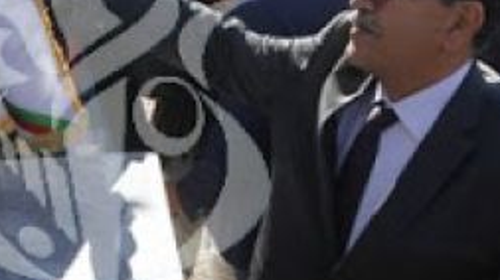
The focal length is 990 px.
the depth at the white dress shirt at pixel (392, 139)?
1.407m.
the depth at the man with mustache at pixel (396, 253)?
1.324m.
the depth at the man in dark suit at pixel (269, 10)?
2.294m.
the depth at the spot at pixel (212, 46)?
1.732m.
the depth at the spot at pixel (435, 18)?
1.332m.
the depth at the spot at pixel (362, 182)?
1.420m.
